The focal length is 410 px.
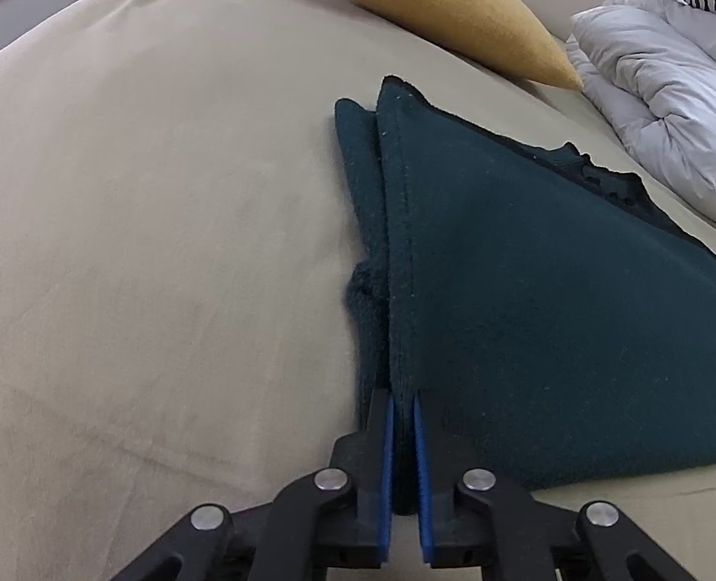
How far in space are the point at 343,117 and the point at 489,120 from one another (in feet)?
0.550

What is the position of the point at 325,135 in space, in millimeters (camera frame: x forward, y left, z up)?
(221, 20, 90)

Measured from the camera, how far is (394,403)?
4.70 inches

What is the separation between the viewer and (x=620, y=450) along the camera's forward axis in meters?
0.144

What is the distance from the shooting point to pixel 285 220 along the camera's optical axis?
0.169 m

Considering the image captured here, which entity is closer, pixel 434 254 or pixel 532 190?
pixel 434 254

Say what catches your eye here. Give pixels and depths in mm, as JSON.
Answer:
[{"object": "mustard yellow pillow", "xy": [438, 6], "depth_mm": 408}, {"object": "beige bed sheet", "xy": [102, 236], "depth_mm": 134}, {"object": "dark green garment", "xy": [563, 289], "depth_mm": 189}, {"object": "white duvet", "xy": [708, 105], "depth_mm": 379}]

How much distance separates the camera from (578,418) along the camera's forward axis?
0.482 ft

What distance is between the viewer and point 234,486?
0.101 meters

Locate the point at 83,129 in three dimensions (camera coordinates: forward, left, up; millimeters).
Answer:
(166, 147, 84)

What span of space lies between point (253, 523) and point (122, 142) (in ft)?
0.602

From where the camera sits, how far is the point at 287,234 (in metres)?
0.165

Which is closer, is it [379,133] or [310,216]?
[310,216]

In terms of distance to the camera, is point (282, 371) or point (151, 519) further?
point (282, 371)

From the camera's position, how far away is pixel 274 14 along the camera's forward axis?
0.349 m

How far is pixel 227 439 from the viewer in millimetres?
108

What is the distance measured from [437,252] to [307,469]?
0.347ft

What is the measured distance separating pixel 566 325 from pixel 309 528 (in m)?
0.158
